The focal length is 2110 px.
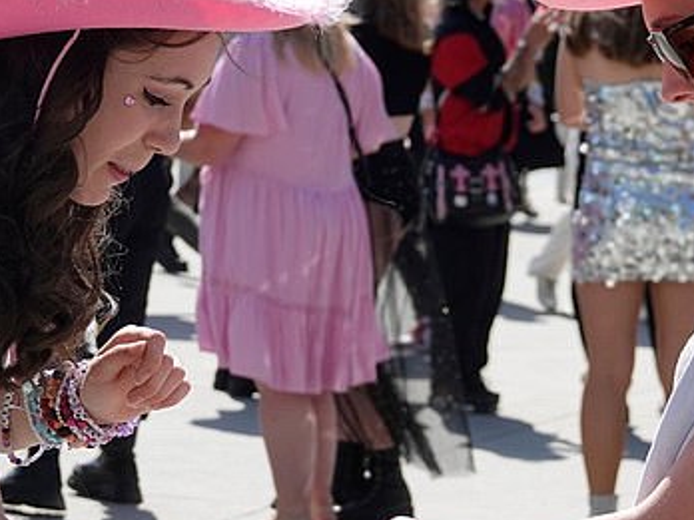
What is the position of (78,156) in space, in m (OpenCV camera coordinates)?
(-0.34, -0.13, 2.67)

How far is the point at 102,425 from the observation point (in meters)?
3.01

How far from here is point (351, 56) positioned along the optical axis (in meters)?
6.48

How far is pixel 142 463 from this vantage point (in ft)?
24.8

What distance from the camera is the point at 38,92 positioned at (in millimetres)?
2623

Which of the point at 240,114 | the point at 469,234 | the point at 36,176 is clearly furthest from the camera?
the point at 469,234

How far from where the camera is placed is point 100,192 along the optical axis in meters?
2.73

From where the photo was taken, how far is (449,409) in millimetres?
6846

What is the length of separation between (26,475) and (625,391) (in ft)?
6.22

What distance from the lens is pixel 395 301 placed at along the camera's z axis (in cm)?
669

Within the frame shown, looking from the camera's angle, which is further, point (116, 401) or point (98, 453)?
point (98, 453)

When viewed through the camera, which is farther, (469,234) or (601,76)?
(469,234)

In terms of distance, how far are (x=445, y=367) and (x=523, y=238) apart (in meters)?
8.81

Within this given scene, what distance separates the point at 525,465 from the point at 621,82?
166 cm

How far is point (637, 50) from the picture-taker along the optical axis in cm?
668

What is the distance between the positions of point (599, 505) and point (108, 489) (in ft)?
5.29

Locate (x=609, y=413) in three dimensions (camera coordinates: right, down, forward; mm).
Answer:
(816, 478, 6552)

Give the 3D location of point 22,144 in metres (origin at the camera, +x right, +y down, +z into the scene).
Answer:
(-0.40, -0.14, 2.59)

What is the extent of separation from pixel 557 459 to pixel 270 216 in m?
2.03

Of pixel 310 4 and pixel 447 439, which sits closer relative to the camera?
pixel 310 4

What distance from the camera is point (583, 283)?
673cm

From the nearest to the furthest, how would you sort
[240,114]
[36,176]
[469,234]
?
[36,176] < [240,114] < [469,234]

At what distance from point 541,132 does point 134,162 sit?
7.17m
